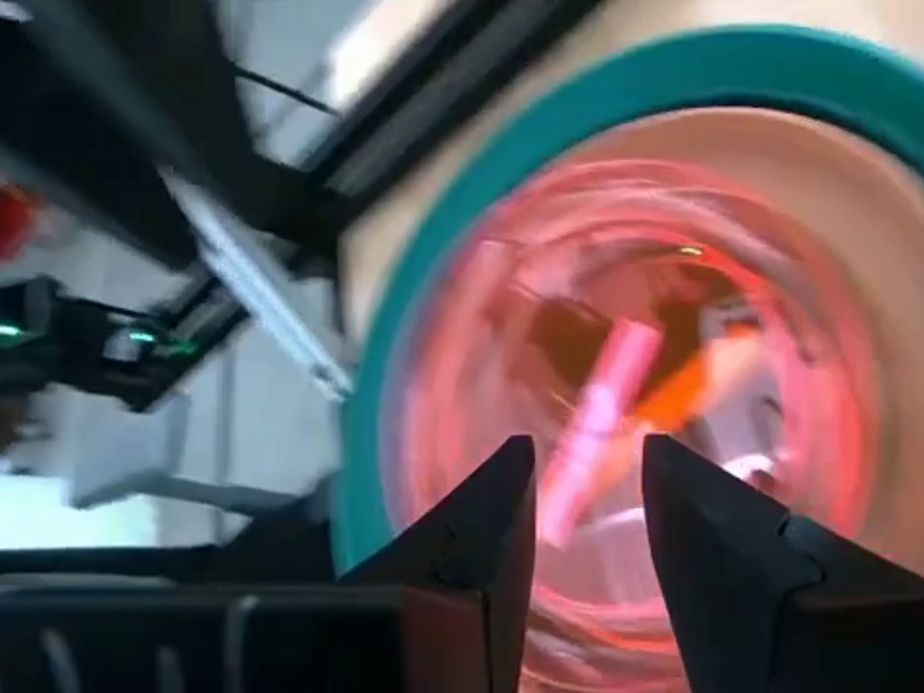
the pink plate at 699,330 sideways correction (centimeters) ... 3.6 right
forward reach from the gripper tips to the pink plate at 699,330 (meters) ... 0.075
